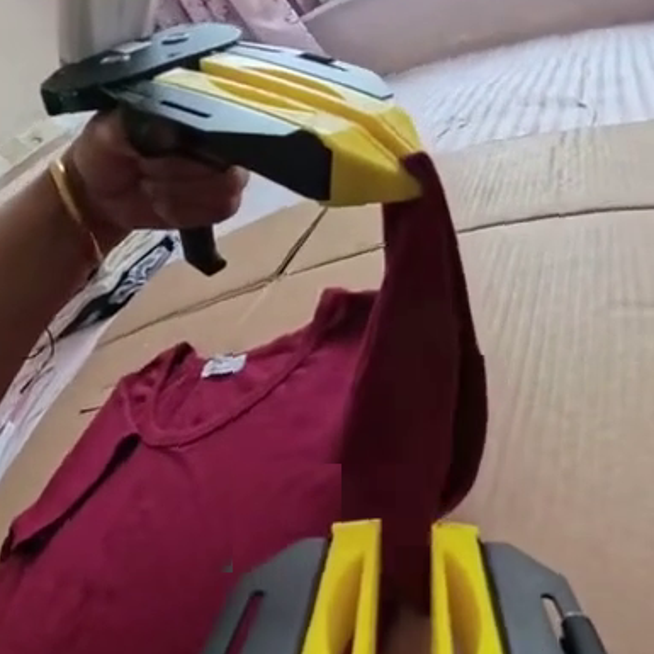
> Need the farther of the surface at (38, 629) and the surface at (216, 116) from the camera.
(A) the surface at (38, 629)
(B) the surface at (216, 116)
A
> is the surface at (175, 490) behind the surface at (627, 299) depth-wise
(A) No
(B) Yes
B
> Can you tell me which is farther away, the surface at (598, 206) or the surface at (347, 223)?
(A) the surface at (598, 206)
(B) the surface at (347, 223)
B
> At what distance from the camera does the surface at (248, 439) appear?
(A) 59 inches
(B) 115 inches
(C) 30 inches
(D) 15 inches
D
